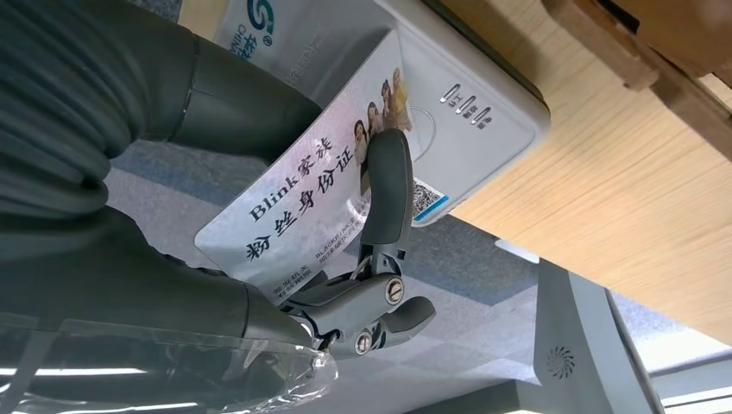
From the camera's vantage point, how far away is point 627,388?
3.430ft

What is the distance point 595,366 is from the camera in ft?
3.32

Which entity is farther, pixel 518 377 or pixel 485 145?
pixel 518 377

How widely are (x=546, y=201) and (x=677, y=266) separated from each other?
13.5 cm

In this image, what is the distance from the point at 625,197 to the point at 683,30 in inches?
5.97

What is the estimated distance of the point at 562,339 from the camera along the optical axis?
112.7 centimetres

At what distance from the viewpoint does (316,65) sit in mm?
123

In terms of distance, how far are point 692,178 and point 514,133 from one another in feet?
0.45

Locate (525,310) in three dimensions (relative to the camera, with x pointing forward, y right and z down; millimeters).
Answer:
(1988, 861, 528)

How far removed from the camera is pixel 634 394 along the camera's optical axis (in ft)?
3.45

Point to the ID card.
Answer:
(320,190)

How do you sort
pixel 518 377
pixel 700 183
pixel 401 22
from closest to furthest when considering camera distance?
1. pixel 401 22
2. pixel 700 183
3. pixel 518 377

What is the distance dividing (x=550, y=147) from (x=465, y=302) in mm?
1869

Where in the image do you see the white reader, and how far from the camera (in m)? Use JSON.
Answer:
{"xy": [449, 129], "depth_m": 0.143}

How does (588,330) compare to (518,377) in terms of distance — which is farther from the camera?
(518,377)

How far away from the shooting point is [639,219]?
23.0cm

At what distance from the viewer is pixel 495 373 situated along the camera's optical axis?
2.83 m

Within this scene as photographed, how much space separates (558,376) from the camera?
1.10 meters

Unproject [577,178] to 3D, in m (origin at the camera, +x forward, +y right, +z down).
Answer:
(0.206, 0.119, -0.019)
